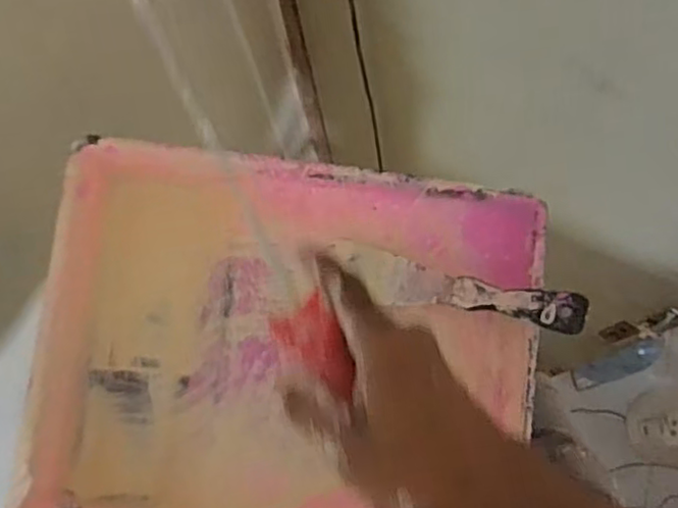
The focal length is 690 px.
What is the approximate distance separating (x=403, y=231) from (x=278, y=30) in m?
0.74

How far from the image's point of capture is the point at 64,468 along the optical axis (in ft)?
1.75

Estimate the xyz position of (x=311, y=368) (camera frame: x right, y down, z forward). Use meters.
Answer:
(-0.011, 0.050, 0.301)

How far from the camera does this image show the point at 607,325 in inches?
60.81

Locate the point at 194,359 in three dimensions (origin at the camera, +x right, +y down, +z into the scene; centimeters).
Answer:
(-11.6, 8.7, 57.5)

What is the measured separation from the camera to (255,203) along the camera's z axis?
0.57 meters

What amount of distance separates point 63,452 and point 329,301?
326 millimetres

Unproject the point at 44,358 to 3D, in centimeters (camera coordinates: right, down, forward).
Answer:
(-20.2, 7.4, 50.6)

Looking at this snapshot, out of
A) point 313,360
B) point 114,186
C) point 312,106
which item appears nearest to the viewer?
point 313,360

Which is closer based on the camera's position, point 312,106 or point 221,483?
point 221,483

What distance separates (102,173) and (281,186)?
0.428 ft

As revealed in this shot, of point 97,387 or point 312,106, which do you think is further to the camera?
point 312,106

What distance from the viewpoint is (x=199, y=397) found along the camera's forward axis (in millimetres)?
551

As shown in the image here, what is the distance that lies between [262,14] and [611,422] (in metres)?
1.98

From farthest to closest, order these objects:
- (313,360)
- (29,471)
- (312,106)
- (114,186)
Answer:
(312,106) → (114,186) → (29,471) → (313,360)

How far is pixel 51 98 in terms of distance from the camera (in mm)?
660

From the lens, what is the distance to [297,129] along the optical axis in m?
1.51

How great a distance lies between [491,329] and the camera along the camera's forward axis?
53.1 cm

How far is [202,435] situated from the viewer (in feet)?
1.78

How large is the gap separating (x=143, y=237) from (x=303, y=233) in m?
0.12

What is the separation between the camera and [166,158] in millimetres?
557

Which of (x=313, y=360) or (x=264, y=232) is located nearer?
(x=313, y=360)

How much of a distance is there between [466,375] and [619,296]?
0.82 meters
